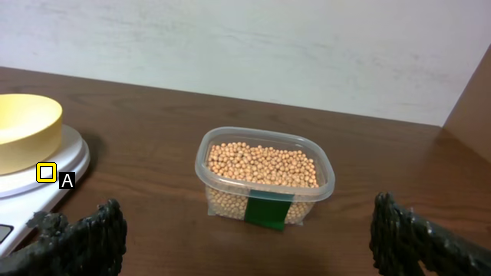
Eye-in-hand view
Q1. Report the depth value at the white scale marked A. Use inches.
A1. approximately 10.8 in

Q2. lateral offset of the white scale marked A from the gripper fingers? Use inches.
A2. left 8.7 in

